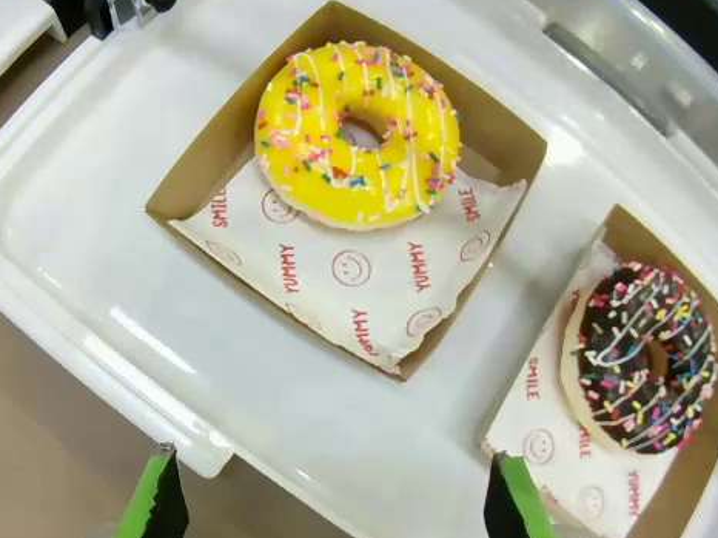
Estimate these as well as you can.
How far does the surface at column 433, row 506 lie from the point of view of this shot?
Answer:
The depth is 9.4 in.
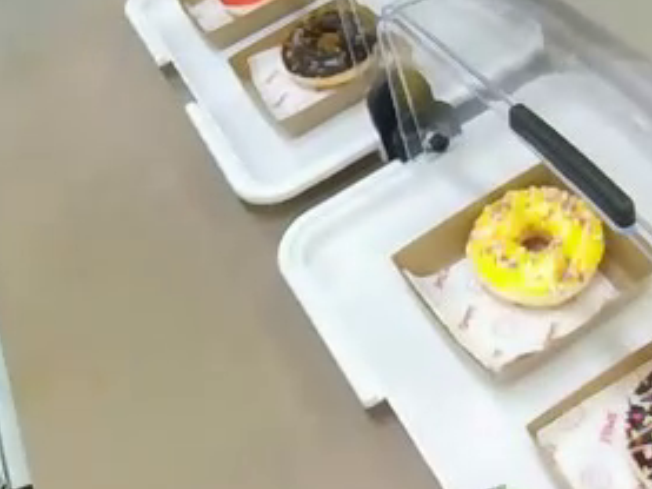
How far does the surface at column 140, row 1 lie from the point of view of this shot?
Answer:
The depth is 38.9 in.
